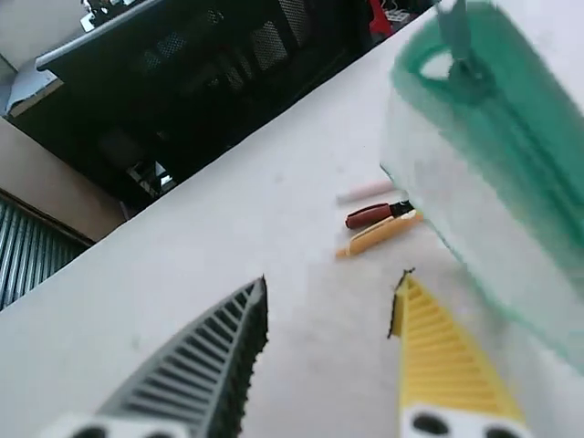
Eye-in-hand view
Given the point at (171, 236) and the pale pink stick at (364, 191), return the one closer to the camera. The pale pink stick at (364, 191).
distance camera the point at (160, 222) Its depth is about 20.9 inches.
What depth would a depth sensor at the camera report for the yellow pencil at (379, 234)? Maybe 13.6 inches.
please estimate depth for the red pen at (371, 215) About 14.1 inches.
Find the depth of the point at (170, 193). Depth: 22.3 inches.
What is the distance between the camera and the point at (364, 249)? Its depth is about 13.7 inches.
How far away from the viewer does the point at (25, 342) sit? I'd estimate 19.6 inches.
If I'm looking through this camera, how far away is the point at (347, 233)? About 14.7 inches from the camera.
